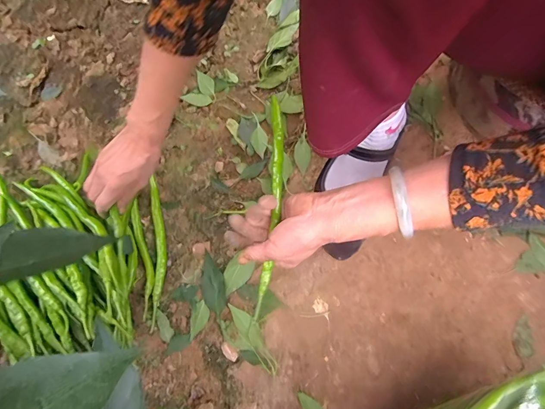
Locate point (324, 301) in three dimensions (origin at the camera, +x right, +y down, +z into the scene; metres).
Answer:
(0.072, 0.136, 0.480)

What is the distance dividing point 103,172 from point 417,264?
452 mm

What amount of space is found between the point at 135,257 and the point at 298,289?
283 mm

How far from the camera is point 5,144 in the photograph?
65.6 cm

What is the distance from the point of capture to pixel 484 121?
0.507m

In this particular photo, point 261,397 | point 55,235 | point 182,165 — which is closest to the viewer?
point 55,235

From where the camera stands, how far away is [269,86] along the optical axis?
0.623 meters

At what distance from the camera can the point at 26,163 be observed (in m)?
0.641

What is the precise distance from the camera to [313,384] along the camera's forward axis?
451mm

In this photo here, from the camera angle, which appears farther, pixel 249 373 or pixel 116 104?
pixel 116 104

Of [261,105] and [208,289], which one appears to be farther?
[261,105]

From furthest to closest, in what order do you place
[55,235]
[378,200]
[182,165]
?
[182,165] → [378,200] → [55,235]

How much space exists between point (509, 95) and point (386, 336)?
1.160 feet

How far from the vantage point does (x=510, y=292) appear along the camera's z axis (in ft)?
1.578

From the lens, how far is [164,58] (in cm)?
39.2

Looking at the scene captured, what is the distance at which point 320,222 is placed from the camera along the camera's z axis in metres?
0.358

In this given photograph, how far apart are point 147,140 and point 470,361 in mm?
531

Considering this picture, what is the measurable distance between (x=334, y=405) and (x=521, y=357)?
0.264 metres

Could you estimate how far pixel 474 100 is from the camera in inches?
19.72

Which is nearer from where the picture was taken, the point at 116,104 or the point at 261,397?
the point at 261,397

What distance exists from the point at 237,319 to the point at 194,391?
13.6cm

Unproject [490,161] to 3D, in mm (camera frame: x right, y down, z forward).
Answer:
(188, -37, 296)

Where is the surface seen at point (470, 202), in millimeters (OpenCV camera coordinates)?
(170, -2, 294)
